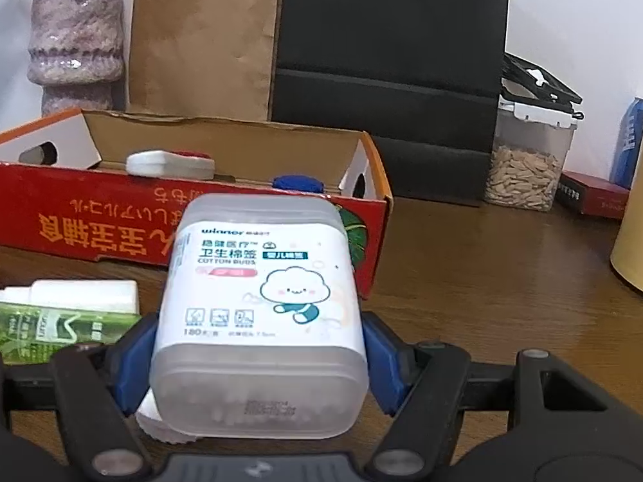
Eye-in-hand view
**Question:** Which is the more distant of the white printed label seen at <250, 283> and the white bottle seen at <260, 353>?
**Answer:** white printed label

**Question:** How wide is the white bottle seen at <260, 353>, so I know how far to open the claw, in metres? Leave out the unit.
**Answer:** 0.054

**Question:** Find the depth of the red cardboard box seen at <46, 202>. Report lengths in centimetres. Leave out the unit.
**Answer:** 31.6

